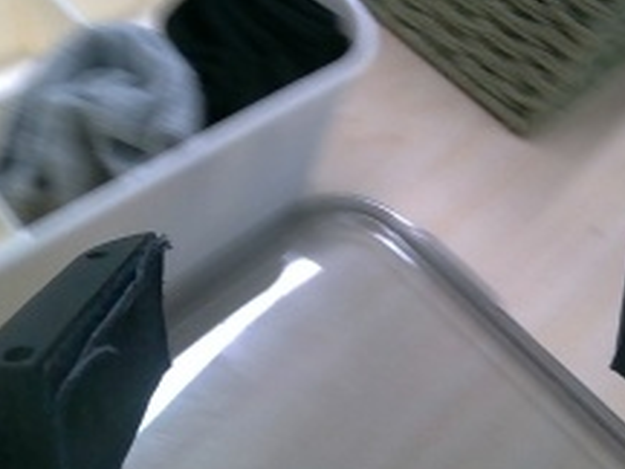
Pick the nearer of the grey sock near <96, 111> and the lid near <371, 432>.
The grey sock.

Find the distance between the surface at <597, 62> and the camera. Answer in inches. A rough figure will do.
11 in.

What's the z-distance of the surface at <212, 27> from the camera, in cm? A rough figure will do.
19 cm.

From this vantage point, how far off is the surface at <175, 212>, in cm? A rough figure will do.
17 cm.

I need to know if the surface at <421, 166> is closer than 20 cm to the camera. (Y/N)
N.

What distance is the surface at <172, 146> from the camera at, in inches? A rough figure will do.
6 in.

